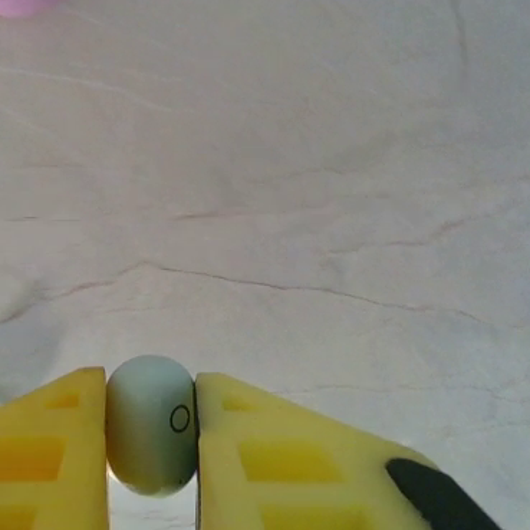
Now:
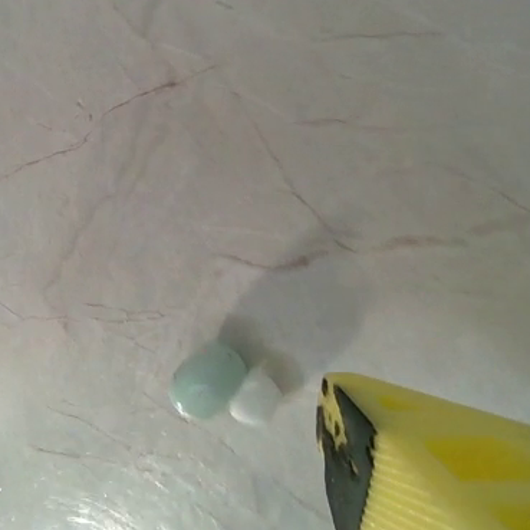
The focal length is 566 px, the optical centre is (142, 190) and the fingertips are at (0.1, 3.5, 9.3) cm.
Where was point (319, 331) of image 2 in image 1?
[33, 359]
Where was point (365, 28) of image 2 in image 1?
[46, 161]
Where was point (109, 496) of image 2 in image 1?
out of view
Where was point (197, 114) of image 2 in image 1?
out of view
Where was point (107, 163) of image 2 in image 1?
out of view
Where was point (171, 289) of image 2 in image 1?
out of view
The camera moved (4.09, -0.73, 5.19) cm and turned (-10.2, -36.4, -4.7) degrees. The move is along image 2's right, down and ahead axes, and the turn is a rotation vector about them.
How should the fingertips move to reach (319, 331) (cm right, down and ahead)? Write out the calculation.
In image 1: (33, 359)
Lens distortion: small
Without the rotation = (33, 359) rotated by (10.2, 36.4, 4.7) degrees = (399, 265)
Shift in x = 399 − 319 = 80 px
Pixels from centre = 399 − 142 = 257 px
Depth = (focal length × move right − pixels from centre × move ahead) ÷ shift = (566 × 4.09 − 257 × 5.19) ÷ 80 = (2314.94 − 1333.83) ÷ 80 = 981.11 ÷ 80 = 12.3 cm
Right of the camera = (x − centre x) × depth ÷ focal length = (319 − 142) × 12.3 ÷ 566 = 3.8 cm
Down from the camera = (y − centre y) × depth ÷ focal length = (331 − 190) × 12.3 ÷ 566 = 3.1 cm
From the fingertips = (right, down, depth) − fingertips = (3.8, 3.1, 12.3) − (0.1, 3.5, 9.3) = (3.7, -0.4, 3.0) cm
Would closing now pinch that exact spot? no
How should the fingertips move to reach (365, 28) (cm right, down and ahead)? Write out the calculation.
In image 1: (46, 161)
Lens distortion: small
Without the rotation = (46, 161) rotated by (10.2, 36.4, 4.7) degrees = (439, 53)
Shift in x = 439 − 365 = 74 px
Pixels from centre = 439 − 142 = 297 px
Depth = (focal length × move right − pixels from centre × move ahead) ÷ shift = (566 × 4.09 − 297 × 5.19) ÷ 74 = (2314.94 − 1541.43) ÷ 74 = 773.51 ÷ 74 = 10.5 cm
Right of the camera = (x − centre x) × depth ÷ focal length = (365 − 142) × 10.5 ÷ 566 = 4.1 cm
Down from the camera = (y − centre y) × depth ÷ focal length = (28 − 190) × 10.5 ÷ 566 = -3.0 cm
From the fingertips = (right, down, depth) − fingertips = (4.1, -3.0, 10.5) − (0.1, 3.5, 9.3) = (4.0, -6.5, 1.2) cm
Would closing now pinch that exact spot? no
